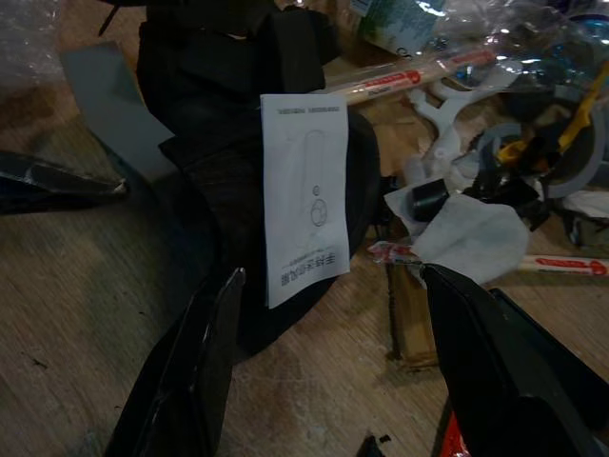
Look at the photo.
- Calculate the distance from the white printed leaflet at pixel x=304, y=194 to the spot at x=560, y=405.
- Roughly 12.8cm in a straight line.
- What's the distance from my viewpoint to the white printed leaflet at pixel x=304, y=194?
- Maybe 17.6cm.
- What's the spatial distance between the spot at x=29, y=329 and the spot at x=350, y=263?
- Roughly 16.2cm.
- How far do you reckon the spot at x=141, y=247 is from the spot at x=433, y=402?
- They're about 16.9cm apart.
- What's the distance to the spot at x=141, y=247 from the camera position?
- Close to 20.4cm.
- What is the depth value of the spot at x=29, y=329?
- That's 18.3cm.
